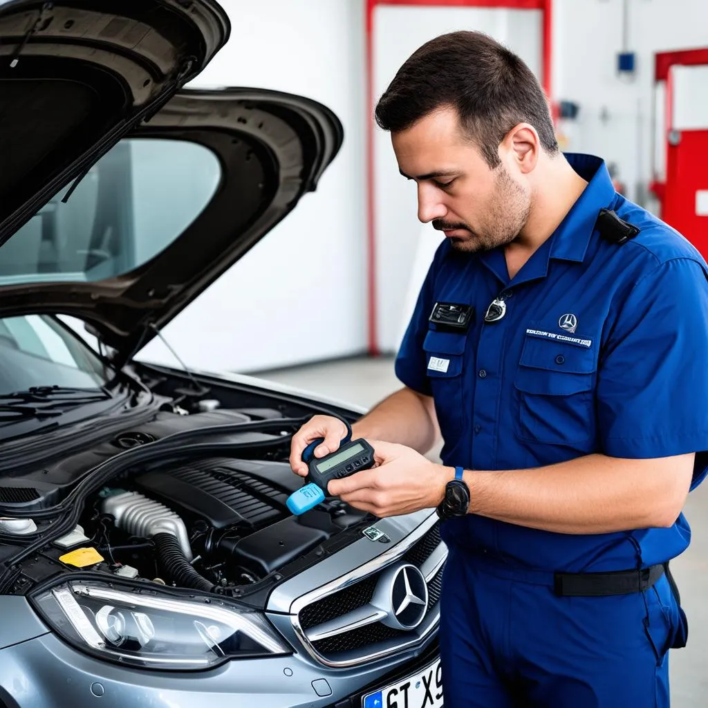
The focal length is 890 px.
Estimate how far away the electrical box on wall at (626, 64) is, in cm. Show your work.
Endpoints: (626, 50), (626, 75)
Real size ≈ 20.6 cm
Size in pixels = 75 - 50 = 25 px
Distance = focal length × real size / size in pixels = 890 × 20.6 / 25 = 733.4 cm
